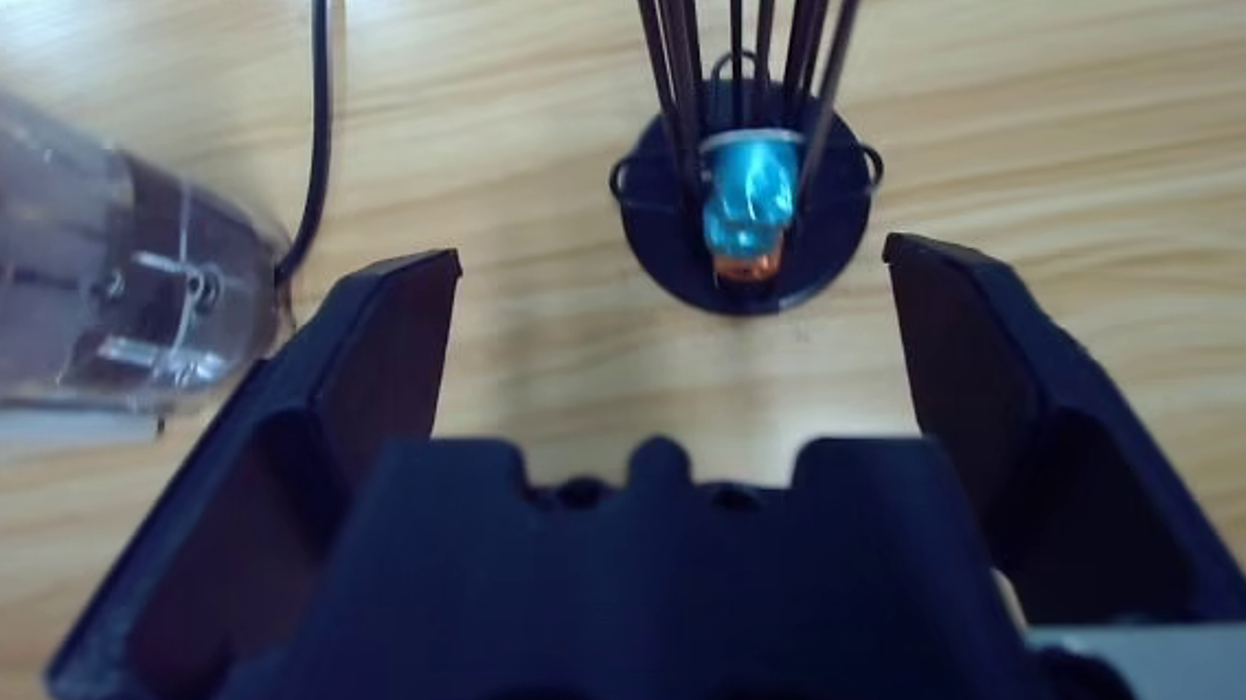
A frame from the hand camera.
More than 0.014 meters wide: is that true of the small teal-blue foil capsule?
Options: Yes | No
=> Yes
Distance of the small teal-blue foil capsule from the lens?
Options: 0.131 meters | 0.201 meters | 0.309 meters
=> 0.201 meters
